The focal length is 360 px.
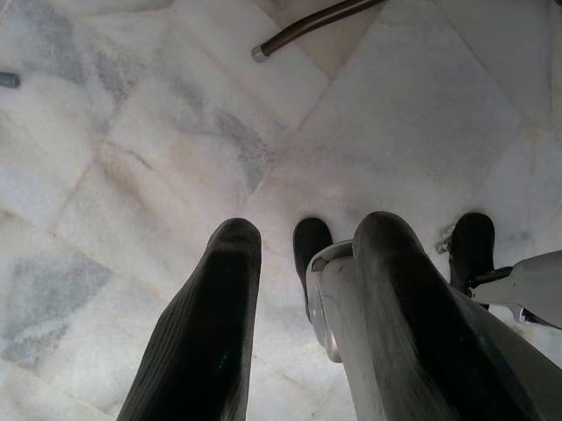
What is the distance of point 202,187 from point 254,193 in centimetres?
9.2

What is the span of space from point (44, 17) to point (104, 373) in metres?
0.645

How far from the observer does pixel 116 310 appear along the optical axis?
658 mm

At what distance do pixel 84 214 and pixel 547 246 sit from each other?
0.830 meters

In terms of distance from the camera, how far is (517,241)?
640 mm

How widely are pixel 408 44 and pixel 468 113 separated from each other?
0.158 metres

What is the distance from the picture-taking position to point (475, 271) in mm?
580

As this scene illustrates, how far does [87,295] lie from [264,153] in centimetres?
41.2

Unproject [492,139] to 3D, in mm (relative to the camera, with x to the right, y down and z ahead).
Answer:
(366, -123, 629)

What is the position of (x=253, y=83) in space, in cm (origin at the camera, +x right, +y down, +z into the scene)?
(-5.1, -21.9, 63.1)

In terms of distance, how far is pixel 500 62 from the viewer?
0.622 metres

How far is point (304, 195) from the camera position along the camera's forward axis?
0.637 meters

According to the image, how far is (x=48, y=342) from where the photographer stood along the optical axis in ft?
2.185

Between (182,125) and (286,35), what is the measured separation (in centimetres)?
23.5

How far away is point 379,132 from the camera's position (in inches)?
24.75

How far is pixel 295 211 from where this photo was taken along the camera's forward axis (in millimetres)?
639

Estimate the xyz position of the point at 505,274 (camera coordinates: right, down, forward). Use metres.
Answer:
(0.297, 0.086, 0.480)

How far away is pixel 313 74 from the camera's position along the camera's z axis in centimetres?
62.7
